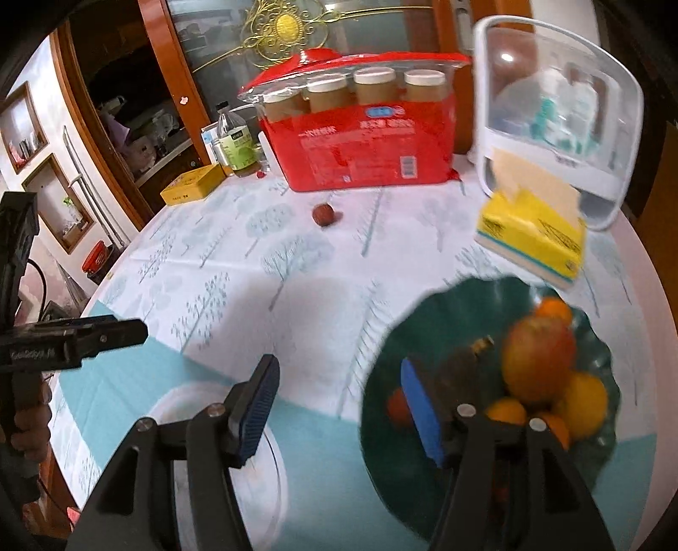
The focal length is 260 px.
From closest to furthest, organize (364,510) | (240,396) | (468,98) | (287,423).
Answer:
(240,396)
(364,510)
(287,423)
(468,98)

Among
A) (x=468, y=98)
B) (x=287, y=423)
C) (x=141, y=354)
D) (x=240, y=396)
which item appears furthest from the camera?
(x=468, y=98)

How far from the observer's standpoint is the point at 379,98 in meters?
0.271

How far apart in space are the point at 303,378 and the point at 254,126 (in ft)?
1.849

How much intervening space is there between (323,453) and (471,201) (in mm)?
373

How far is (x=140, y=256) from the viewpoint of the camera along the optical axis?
45.7cm

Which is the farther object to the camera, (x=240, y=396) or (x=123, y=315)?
(x=123, y=315)

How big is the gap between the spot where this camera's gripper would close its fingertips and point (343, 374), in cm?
10.1

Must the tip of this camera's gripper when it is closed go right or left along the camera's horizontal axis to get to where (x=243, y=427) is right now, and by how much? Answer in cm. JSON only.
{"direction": "left", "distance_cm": 3.2}

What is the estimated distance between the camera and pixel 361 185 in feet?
1.307

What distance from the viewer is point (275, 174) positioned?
1.676 ft

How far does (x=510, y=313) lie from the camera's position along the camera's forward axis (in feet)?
0.676

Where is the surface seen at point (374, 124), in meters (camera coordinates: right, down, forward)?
(0.047, -0.229, 0.299)

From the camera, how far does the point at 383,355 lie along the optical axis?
7.87 inches

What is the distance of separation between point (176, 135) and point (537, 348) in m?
1.915

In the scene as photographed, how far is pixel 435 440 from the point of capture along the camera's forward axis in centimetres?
6.9

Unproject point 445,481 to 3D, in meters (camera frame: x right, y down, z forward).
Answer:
(0.076, 0.136, 0.138)

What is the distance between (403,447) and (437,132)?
377 mm

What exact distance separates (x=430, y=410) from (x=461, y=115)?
1.684ft

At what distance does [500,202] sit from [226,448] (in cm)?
32.1

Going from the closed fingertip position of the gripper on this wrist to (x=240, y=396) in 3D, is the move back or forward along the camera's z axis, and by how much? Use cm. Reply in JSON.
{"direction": "back", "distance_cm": 4.5}

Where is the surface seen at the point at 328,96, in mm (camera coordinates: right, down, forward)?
(-16, -264, 276)

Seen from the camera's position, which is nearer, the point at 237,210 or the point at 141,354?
the point at 141,354

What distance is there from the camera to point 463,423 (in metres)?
0.069

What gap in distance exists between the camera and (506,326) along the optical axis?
0.670 ft

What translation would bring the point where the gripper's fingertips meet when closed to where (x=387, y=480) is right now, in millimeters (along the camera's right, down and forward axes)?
(32, 95, 14)
